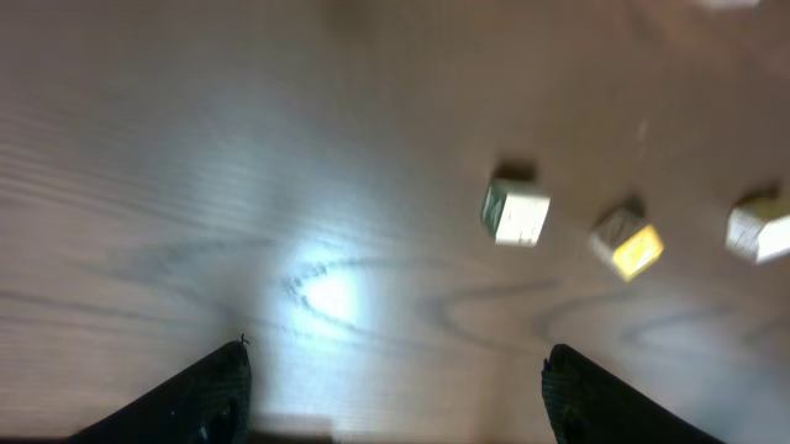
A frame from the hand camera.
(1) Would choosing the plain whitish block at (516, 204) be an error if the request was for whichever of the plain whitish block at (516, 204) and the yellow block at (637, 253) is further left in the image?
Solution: no
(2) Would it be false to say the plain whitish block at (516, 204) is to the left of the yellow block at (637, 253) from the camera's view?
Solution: no
